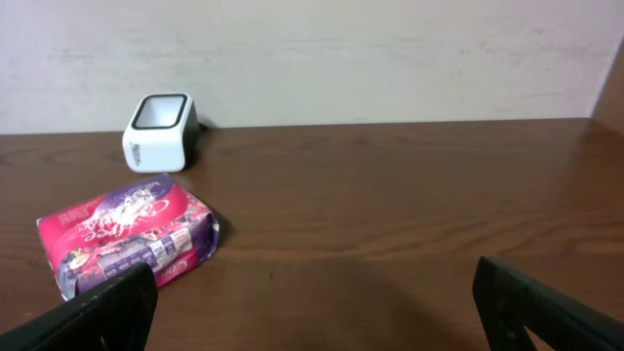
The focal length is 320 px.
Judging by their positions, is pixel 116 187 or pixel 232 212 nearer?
pixel 232 212

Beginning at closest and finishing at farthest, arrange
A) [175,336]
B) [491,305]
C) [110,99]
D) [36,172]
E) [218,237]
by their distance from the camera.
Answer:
[491,305] → [175,336] → [218,237] → [36,172] → [110,99]

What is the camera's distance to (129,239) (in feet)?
0.897

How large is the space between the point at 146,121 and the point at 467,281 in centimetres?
46.1

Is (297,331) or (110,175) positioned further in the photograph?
(110,175)

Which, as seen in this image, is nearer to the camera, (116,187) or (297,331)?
(297,331)

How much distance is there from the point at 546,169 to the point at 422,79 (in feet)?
0.763

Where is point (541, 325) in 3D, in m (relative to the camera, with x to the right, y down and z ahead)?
(0.051, 0.033, 0.068)

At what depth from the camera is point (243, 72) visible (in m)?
0.544

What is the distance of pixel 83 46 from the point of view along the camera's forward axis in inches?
20.60

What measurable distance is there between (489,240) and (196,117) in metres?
0.471

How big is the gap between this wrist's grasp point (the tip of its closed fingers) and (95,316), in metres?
0.054

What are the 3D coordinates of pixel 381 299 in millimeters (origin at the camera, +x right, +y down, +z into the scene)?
(63, 109, 274)

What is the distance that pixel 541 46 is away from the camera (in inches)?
20.17

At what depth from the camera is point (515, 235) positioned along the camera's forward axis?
0.336m

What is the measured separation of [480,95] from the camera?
556 mm

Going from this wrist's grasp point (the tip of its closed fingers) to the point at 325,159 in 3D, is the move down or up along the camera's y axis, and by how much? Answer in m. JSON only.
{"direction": "up", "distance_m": 0.058}

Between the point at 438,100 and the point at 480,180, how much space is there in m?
0.195

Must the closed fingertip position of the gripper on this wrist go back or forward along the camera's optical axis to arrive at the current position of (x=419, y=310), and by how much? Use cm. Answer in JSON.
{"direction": "forward", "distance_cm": 16.9}

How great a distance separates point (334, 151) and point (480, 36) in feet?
0.983

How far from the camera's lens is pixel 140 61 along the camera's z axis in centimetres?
53.5

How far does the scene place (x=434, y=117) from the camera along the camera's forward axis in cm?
58.1

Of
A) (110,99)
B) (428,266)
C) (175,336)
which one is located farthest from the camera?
(110,99)

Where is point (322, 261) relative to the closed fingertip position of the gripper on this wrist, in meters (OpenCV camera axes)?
(0.013, 0.052, 0.219)

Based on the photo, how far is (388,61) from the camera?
530 mm

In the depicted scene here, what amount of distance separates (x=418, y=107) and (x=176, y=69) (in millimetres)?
431

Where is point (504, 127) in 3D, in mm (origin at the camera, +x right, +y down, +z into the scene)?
(351, -84, 564)
